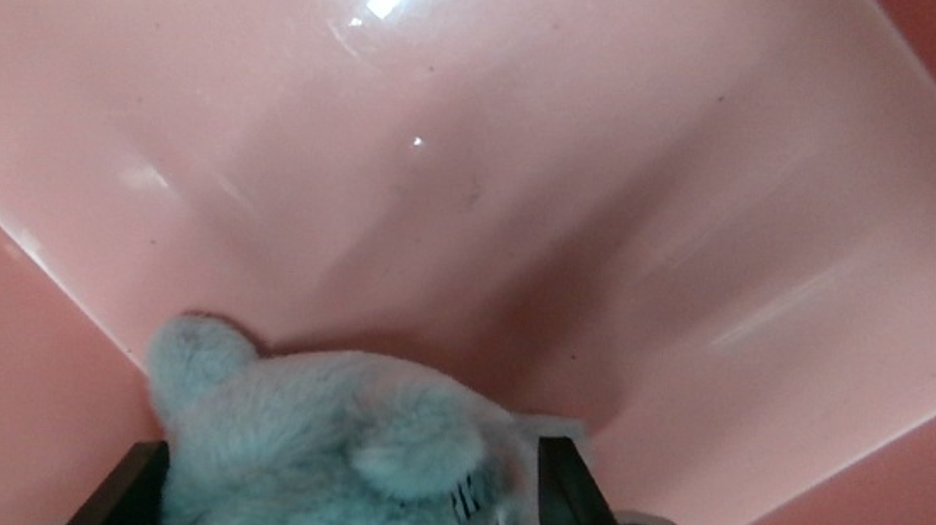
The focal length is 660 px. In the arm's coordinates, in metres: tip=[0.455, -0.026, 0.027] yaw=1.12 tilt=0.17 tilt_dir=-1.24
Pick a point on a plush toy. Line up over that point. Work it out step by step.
Plush toy: pixel (346, 484)
Going straight down, the gripper lands at: (354, 454)
Gap right in the picture ≈ 0.005 m
Gap up in the picture ≈ 0.017 m (as if seen from straight overhead; perspective puts the point's pixel below the landing spot)
Picture right, in the arm's axes = (cos(yaw), sin(yaw)) = (cos(1.12), sin(1.12)) = (0.436, 0.900)
Picture up, in the arm's axes = (-sin(yaw), cos(yaw)) = (-0.900, 0.436)
Move = gap right · picture right + gap up · picture up = 0.005 · (0.436, 0.900) + 0.017 · (-0.900, 0.436) = (-0.013, 0.012) m
Goal = tip + move = (0.455, -0.026) + (-0.013, 0.012) = (0.442, -0.014) m
Length of the move = √((-0.013)² + 0.012²) = 0.018 m
Already lined up (within 0.02 m)? 0.018 < 0.02, so yes
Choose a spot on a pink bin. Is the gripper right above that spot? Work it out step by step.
Pink bin: pixel (532, 99)
Going straight down, the gripper lands at: (354, 454)
Gap right in the picture ≈ 0.044 m
Gap up in the picture ≈ 0.085 m
Picture right, in the arm's axes = (cos(yaw), sin(yaw)) = (cos(1.12), sin(1.12)) = (0.436, 0.900)
Picture up, in the arm's axes = (-sin(yaw), cos(yaw)) = (-0.900, 0.436)
Move = gap right · picture right + gap up · picture up = 0.044 · (0.436, 0.900) + 0.085 · (-0.900, 0.436) = (-0.057, 0.077) m
Goal = tip + move = (0.455, -0.026) + (-0.057, 0.077) = (0.398, 0.051) m
Length of the move = √((-0.057)² + 0.077²) = 0.096 m
Lined up (within 0.02 m)? 0.096 ≥ 0.02, so no
